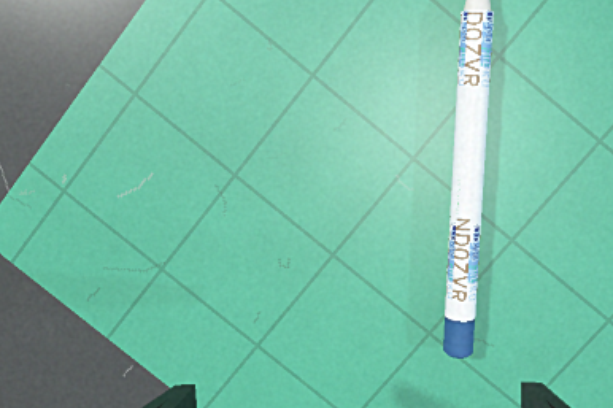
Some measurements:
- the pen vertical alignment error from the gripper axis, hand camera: Up by 4.6 centimetres.
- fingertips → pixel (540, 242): 8.1 centimetres.
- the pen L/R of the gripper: Right.
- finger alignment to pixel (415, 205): Right by 1.4 centimetres and up by 3.1 centimetres.
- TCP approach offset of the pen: 5.0 centimetres.
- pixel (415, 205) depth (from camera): 18.0 centimetres.
